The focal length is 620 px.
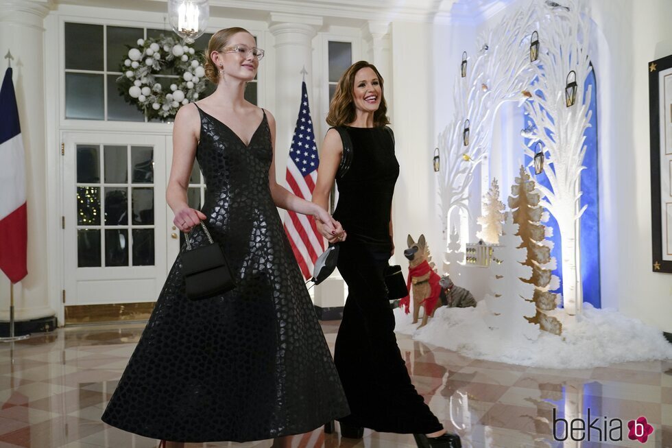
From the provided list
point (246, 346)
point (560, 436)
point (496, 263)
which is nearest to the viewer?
point (246, 346)

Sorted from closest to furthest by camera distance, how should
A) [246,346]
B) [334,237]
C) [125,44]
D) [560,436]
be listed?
[246,346], [334,237], [560,436], [125,44]

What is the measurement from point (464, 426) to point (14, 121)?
198 inches

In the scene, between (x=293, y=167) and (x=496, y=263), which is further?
(x=293, y=167)

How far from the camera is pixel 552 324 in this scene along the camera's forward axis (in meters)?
4.45

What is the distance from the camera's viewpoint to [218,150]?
2.00 meters

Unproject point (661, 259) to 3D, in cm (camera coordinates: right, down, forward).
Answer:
(242, 26, 462)

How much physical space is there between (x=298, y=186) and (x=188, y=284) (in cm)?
461

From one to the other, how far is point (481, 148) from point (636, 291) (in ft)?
5.97

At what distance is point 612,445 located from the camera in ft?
8.43

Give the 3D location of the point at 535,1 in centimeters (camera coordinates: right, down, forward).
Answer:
(158, -176, 491)

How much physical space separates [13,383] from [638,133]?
4.86 m

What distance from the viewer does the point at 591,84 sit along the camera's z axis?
18.1 feet

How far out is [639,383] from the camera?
359 centimetres

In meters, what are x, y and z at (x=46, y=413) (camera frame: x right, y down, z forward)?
(-1.51, 0.99, 3.24)

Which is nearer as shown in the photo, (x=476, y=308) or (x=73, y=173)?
(x=476, y=308)

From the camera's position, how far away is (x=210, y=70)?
6.93 feet

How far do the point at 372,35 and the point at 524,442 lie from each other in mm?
5321

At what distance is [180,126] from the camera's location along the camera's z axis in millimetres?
2012

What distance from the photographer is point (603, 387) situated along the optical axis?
139 inches

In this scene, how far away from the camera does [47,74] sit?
6.33 meters

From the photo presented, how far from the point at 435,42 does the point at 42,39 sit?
13.4 ft

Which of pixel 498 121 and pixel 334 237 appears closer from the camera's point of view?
pixel 334 237
